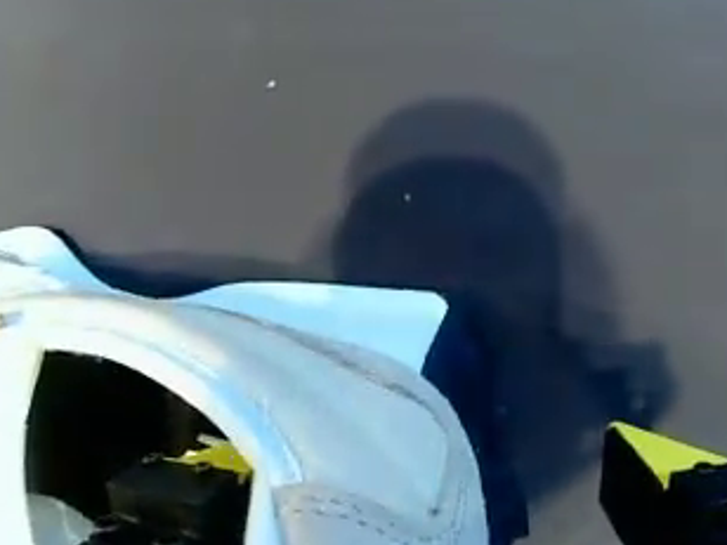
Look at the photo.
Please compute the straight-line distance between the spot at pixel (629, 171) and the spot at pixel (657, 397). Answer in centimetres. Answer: About 7.8 cm apart.
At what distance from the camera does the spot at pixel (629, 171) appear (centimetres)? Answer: The depth is 14.4 cm.
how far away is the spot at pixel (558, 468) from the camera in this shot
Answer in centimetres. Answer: 14.9 cm or so.
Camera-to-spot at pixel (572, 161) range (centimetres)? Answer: The depth is 14.6 cm.
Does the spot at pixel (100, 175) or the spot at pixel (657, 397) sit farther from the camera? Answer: The spot at pixel (100, 175), I'd say.
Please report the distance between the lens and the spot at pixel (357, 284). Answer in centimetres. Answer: I'd say 15.7 cm.
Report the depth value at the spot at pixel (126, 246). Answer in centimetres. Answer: About 16.9 cm.
